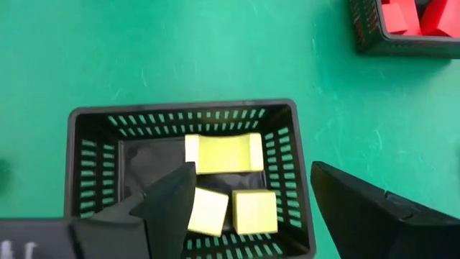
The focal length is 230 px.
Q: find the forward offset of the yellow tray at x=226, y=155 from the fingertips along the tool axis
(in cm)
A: Still 6 centimetres.
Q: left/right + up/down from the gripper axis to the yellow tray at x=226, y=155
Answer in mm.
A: The gripper should go 15 millimetres left and 24 millimetres down.
